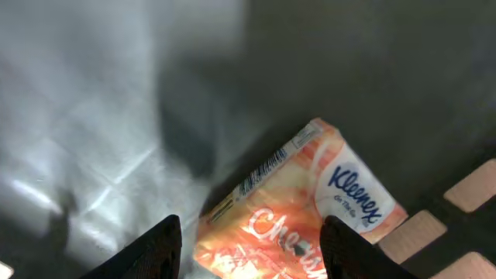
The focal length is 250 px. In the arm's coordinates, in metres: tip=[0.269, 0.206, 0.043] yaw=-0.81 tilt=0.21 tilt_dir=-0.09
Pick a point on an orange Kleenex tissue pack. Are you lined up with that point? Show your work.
Orange Kleenex tissue pack: pixel (301, 205)
Going straight down, the gripper lands at: (246, 225)
Error right in the picture ≈ 0.020 m
Error up in the picture ≈ 0.008 m
Picture right, in the arm's axes = (cos(yaw), sin(yaw)) = (cos(-0.81), sin(-0.81)) = (0.689, -0.724)
Picture up, in the arm's axes = (-sin(yaw), cos(yaw)) = (0.724, 0.689)
Move = error right * picture right + error up * picture up = 0.020 * (0.689, -0.724) + 0.008 * (0.724, 0.689) = (0.020, -0.009) m
New position = tip + move = (0.269, 0.206) + (0.020, -0.009) = (0.289, 0.197) m
Distance to move = sqrt(0.020^2 + (-0.009)^2) = 0.022 m
Lined up (within 0.02 m)? 0.022 >= 0.02, so no
